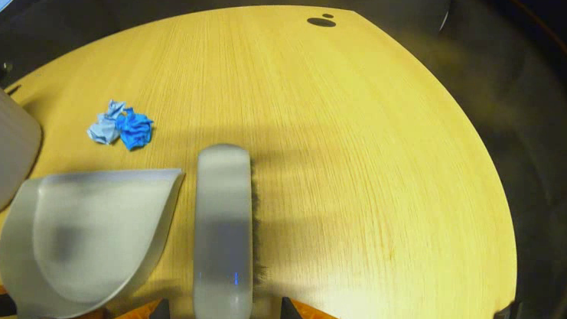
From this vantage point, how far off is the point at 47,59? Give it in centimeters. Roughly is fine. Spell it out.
thirty-eight centimetres
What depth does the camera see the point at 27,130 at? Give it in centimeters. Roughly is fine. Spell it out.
eighteen centimetres
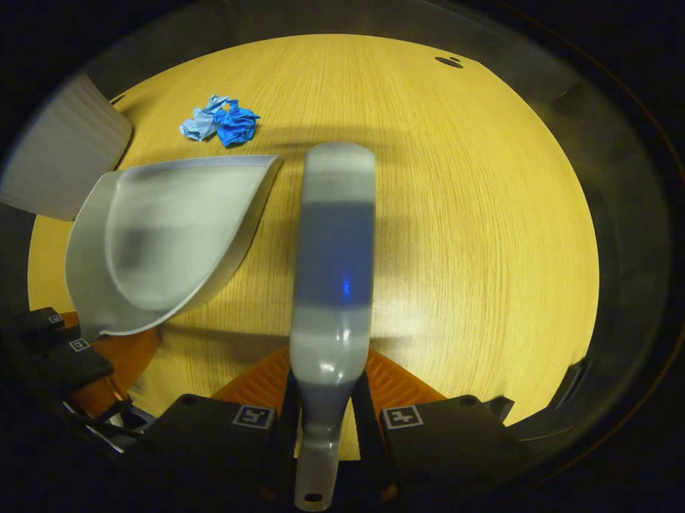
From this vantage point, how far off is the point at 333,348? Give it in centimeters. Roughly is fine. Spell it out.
nine centimetres
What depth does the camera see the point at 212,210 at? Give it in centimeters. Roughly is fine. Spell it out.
fourteen centimetres
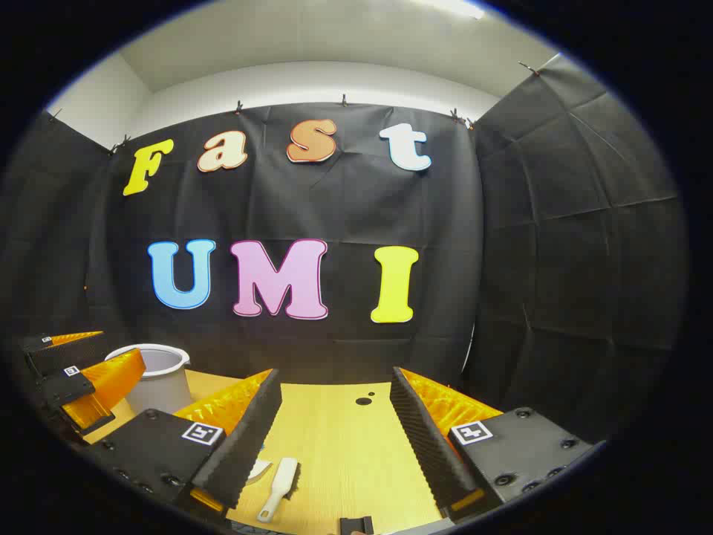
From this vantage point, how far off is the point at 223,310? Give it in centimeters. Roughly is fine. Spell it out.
seventy-eight centimetres
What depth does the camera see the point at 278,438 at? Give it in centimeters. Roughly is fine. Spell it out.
forty-four centimetres
